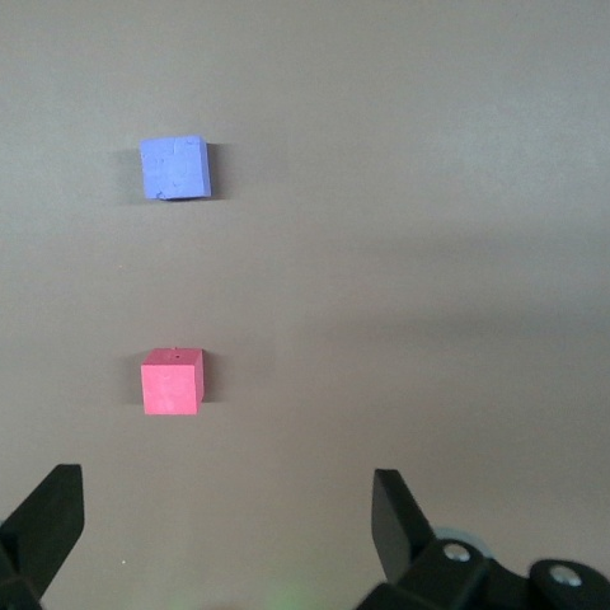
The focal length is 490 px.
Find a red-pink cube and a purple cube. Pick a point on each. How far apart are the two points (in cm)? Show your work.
Red-pink cube: at (172, 381), depth ≈ 54.6 cm
Purple cube: at (176, 168), depth ≈ 49.6 cm
Difference across the image ≈ 22.3 cm
Depth difference = 54.6 − 49.6 = 5.0 cm
Total distance = √(difference across the image² + depth difference²) = √(22.3² + 5.0²) = 22.9 cm
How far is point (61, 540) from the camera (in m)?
0.137
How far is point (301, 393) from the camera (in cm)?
60.5
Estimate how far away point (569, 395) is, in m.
0.598
